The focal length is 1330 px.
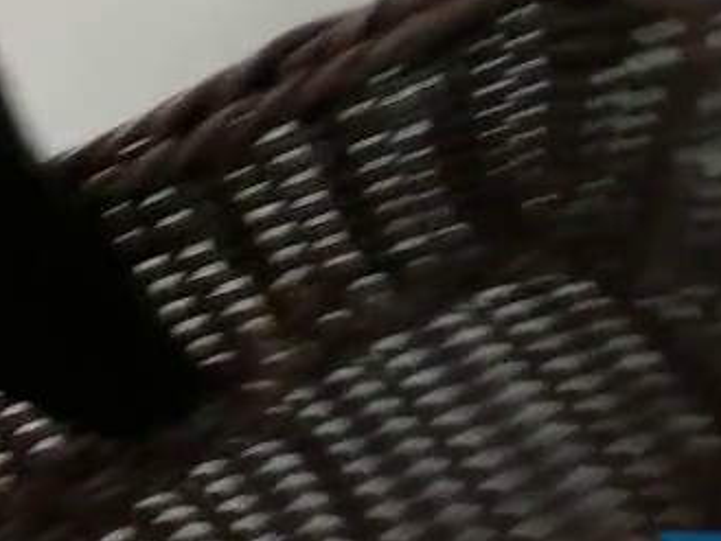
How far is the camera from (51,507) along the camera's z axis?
0.335 meters

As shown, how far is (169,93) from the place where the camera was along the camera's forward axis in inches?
19.20

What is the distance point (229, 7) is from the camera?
50.1 cm

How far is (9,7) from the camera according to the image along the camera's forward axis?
0.512 m

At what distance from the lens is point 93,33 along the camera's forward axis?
503mm

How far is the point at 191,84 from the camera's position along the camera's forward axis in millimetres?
489

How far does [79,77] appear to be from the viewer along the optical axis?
495mm
